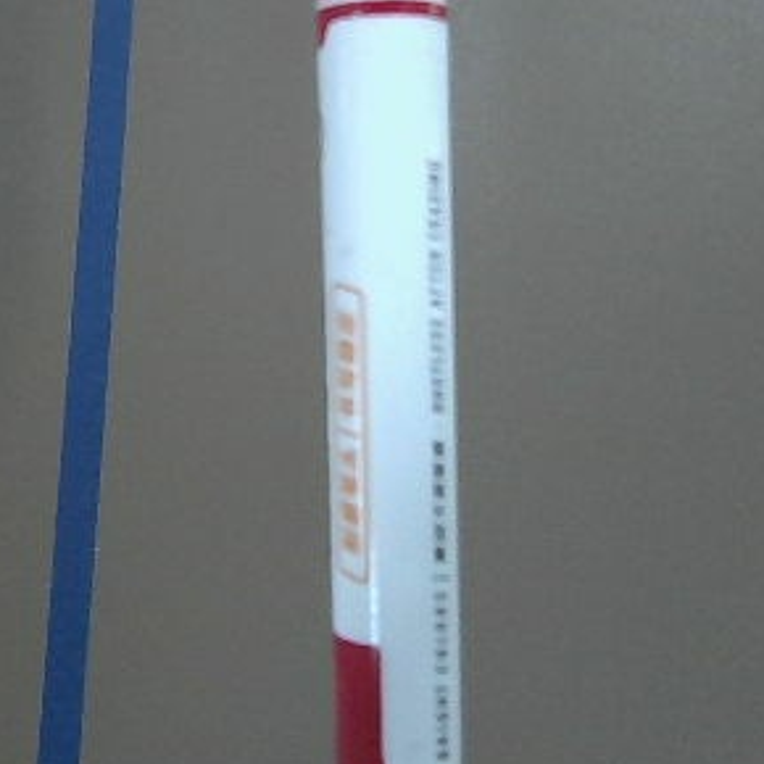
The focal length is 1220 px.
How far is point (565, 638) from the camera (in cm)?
32.5
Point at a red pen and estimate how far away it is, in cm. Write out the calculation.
Pixel: (385, 462)
Edge pixels: (327, 415), (456, 412)
Size in pixels = √((456 − 327)² + (415 − 412)²) = 129 px
Physical size ≈ 1.5 cm
Depth = focal length × physical size / size in pixels = 1220 × 1.5 / 129 = 14.2 cm
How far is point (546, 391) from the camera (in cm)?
33.3
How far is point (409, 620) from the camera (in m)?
0.134
